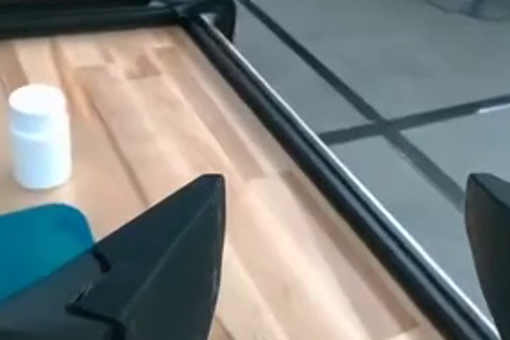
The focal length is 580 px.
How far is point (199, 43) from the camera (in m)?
0.662
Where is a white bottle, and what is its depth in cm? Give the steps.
Position in the image: (40, 115)
Edge pixels: (36, 84), (44, 189)
Apparent span = sqrt((44 - 36)^2 + (189 - 84)^2) = 105 px
Actual span ≈ 7.8 cm
Depth = focal length * actual span / apparent span = 580 * 7.8 / 105 = 43.1 cm
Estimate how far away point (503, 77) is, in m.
2.802
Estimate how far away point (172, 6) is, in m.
0.690
